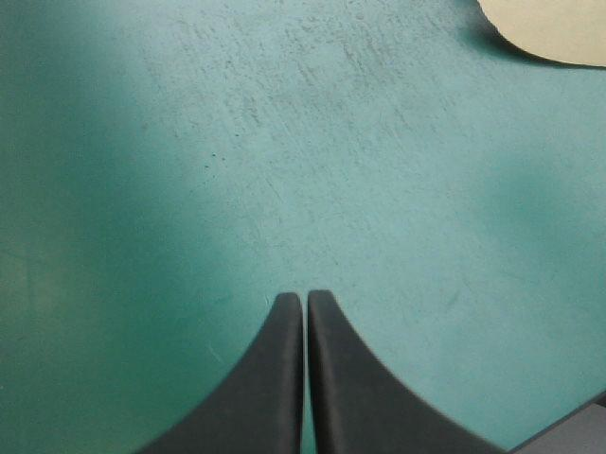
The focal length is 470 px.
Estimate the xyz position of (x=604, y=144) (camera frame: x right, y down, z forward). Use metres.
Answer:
(0.267, -0.052, 0.414)

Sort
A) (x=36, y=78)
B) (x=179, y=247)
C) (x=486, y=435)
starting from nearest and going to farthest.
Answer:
1. (x=486, y=435)
2. (x=179, y=247)
3. (x=36, y=78)

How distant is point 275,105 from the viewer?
1.502ft

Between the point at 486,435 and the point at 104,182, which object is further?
the point at 104,182

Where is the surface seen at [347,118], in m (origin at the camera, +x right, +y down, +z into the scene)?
(0.046, -0.081, 0.445)

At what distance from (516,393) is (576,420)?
4.0 centimetres

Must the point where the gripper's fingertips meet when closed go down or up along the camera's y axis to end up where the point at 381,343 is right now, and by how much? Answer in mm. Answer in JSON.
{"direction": "down", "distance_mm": 73}

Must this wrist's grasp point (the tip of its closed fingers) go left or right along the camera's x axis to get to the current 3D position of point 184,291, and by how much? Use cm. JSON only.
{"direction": "left", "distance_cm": 9.4}

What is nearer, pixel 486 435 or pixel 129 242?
pixel 486 435

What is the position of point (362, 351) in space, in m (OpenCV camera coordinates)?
(0.012, 0.027, 0.087)

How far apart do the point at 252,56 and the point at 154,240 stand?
218mm

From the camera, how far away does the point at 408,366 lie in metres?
0.343

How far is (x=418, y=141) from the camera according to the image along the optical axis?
0.429 metres

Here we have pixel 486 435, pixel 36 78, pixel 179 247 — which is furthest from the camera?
pixel 36 78

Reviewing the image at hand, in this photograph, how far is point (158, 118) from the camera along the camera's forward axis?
0.458 m

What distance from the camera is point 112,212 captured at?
41.5 cm

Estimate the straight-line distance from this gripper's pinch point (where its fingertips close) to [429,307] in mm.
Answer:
265

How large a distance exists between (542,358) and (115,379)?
1.023ft

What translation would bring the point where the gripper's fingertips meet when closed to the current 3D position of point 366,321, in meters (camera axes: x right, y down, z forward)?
(0.050, 0.059, 0.239)

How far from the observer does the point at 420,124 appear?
43.7 cm

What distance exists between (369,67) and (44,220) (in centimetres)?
33.6

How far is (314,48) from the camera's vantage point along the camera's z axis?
488 mm

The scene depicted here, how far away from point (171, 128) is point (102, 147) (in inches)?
2.62

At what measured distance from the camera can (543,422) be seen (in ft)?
1.057

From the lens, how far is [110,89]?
478 mm

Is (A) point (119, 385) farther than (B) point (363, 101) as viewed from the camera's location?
No

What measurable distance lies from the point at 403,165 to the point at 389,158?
0.014 meters
